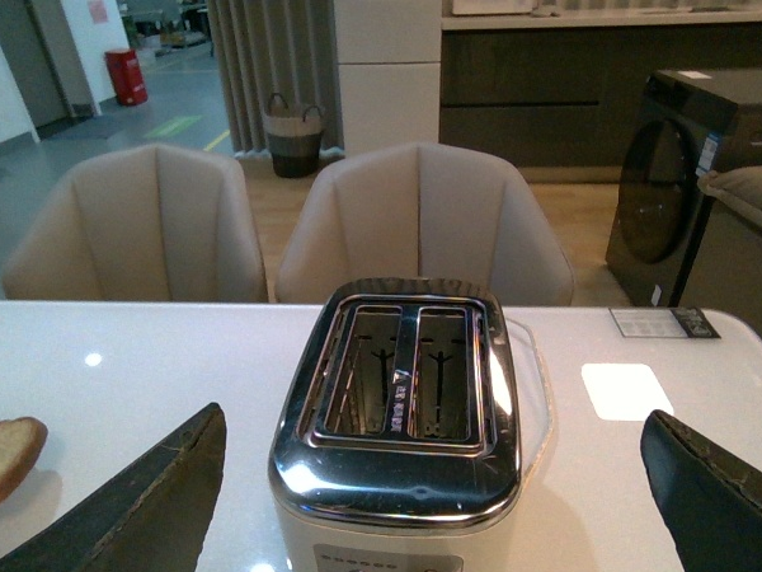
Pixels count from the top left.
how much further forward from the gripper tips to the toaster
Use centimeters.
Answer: Around 15.2 cm forward.
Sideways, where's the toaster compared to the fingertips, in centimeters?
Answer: Should be 0.4 cm to the left.
